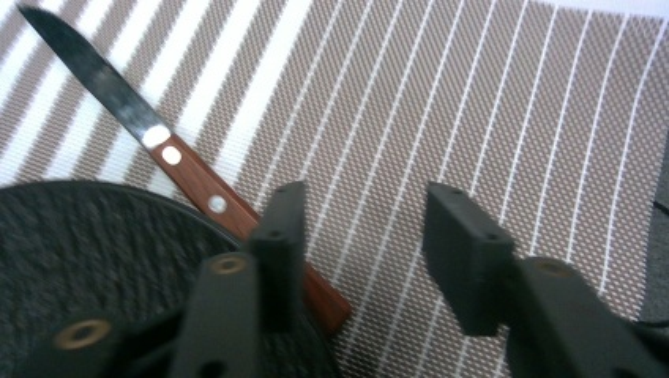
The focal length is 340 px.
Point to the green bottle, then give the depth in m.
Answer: Green bottle not found
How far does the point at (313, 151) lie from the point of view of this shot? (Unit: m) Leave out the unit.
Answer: 0.138
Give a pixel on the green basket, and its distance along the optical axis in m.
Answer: Not in the image
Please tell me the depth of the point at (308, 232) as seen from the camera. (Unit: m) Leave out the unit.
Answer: 0.132
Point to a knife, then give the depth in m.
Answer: (161, 150), 0.134 m
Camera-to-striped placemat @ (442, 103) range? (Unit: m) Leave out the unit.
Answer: 0.140
